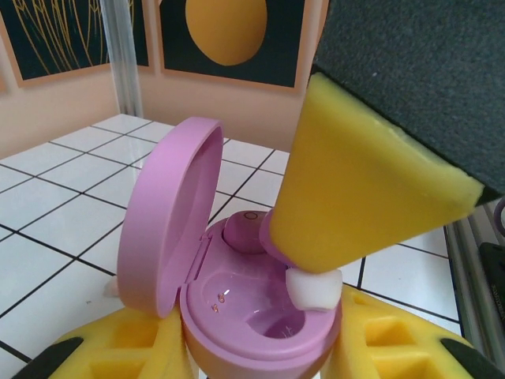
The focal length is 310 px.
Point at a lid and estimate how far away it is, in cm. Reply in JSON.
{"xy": [172, 197], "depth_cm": 5.4}
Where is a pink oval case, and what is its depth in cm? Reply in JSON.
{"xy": [246, 332], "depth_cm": 6.4}
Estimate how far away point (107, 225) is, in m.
0.401
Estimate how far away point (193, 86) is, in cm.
70.8
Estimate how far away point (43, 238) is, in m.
0.373
